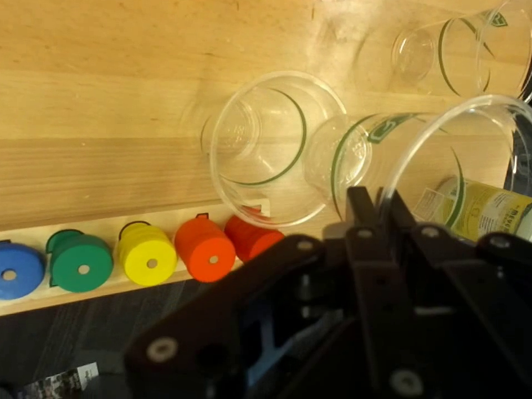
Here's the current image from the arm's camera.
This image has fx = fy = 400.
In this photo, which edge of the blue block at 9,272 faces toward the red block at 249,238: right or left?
right

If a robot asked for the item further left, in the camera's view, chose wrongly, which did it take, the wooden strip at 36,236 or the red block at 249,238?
the red block

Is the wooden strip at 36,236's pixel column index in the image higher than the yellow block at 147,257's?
no

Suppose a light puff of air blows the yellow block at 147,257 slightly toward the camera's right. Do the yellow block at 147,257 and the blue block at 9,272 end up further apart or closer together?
further apart

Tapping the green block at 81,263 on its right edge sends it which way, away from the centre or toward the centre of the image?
away from the centre

